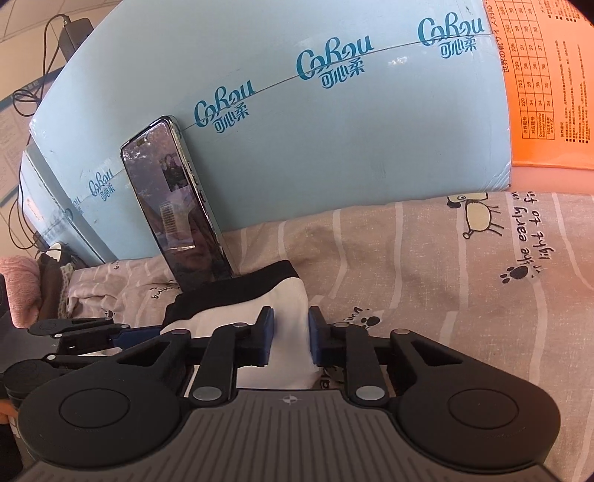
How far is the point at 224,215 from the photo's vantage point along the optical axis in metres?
0.253

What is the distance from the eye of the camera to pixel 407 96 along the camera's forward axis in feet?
0.519

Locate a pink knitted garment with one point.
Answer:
(19,286)

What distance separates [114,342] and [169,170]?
0.147 metres

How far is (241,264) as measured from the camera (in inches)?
9.45

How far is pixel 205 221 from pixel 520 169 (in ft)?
0.998

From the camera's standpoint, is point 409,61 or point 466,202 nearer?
point 409,61

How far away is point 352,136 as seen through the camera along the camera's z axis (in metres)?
0.186

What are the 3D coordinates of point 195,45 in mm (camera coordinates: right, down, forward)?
(-67, -147, 155)

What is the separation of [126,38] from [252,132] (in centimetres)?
14.3

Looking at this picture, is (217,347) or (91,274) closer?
(217,347)

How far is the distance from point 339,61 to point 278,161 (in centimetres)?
9.0

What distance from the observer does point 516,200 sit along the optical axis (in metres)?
0.160

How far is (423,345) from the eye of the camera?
76 mm

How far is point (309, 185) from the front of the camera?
0.715 ft

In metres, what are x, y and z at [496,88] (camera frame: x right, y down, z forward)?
(0.153, -0.116, 0.134)

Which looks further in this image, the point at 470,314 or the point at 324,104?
the point at 324,104

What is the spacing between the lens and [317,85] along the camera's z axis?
166mm
